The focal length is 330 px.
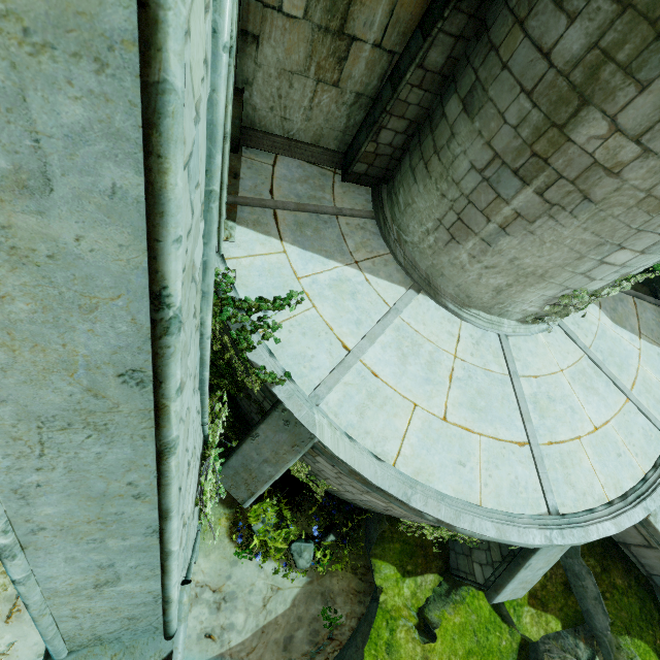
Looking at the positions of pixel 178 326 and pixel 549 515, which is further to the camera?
pixel 549 515

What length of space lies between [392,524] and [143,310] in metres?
8.44

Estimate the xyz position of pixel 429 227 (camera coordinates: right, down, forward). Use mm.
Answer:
(2071, -2135, 6867)

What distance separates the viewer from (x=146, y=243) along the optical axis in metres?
1.00

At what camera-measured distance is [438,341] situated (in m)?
7.01

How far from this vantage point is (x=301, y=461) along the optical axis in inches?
284

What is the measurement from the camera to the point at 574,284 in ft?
20.8

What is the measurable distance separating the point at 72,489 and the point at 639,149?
6552 millimetres

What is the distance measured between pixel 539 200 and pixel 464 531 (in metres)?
5.50

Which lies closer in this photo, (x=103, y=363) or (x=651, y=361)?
(x=103, y=363)

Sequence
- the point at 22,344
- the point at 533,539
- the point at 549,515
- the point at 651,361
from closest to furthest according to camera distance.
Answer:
the point at 22,344 < the point at 533,539 < the point at 549,515 < the point at 651,361

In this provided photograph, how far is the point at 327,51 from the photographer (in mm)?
6250

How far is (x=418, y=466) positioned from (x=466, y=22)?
24.4 ft

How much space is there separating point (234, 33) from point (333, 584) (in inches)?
394

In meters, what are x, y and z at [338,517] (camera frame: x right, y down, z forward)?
(0.22, 4.70, 8.28)

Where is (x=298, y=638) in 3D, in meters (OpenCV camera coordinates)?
(-0.74, 7.27, 7.77)

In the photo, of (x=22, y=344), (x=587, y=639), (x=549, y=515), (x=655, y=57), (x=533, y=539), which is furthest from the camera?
(x=587, y=639)

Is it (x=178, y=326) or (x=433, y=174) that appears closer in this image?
(x=178, y=326)

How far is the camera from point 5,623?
6.47 meters

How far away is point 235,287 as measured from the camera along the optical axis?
237 inches

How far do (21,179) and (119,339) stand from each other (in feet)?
1.72

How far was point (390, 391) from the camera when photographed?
6.16m

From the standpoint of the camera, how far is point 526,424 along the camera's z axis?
6809 mm
